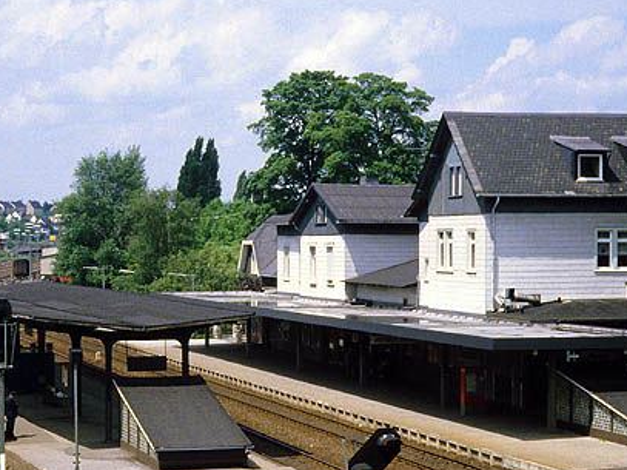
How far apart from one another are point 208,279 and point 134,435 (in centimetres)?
4516

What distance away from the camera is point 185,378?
31483mm

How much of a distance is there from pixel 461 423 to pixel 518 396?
3.37 metres

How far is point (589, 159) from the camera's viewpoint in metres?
42.5

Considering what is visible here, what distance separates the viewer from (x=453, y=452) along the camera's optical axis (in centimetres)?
3184

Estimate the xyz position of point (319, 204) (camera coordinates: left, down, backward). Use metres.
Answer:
(-0.31, -1.59, -59.12)

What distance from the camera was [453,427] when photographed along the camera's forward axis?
35389 mm

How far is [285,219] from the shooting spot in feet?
243

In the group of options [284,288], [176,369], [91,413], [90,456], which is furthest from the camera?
[284,288]

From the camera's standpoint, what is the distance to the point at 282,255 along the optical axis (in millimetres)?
66798

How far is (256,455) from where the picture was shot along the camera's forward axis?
103ft

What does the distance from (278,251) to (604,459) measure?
40021mm

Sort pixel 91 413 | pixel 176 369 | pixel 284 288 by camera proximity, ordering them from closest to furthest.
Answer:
pixel 91 413, pixel 176 369, pixel 284 288

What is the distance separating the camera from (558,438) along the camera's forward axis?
33.5 metres

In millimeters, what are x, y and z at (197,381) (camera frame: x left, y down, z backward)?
(3260, 4132, -31702)

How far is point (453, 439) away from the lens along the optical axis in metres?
32.8

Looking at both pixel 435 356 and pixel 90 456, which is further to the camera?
pixel 435 356

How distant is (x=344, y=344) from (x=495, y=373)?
12560 millimetres

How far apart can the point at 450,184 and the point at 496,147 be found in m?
2.48

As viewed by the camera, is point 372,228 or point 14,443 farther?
point 372,228

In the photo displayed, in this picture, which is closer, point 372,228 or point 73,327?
point 73,327

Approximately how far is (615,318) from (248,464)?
52.3ft

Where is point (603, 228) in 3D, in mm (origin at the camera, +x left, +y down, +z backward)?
(-10687, -212, -41967)
